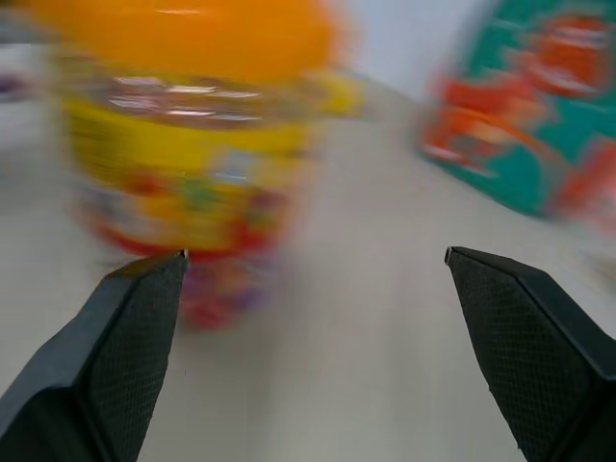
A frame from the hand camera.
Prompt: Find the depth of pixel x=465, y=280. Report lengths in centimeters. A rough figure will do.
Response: Its depth is about 9 centimeters.

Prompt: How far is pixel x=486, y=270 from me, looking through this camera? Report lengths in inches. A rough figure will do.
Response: Looks like 3 inches.

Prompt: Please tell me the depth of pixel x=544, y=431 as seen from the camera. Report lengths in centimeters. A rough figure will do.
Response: It's about 6 centimeters away.

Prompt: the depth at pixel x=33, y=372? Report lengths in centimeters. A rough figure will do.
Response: Looks like 6 centimeters.

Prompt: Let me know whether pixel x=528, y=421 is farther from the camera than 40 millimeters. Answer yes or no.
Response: yes

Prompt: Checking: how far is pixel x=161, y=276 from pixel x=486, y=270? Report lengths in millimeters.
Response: About 72 millimeters, straight-line.

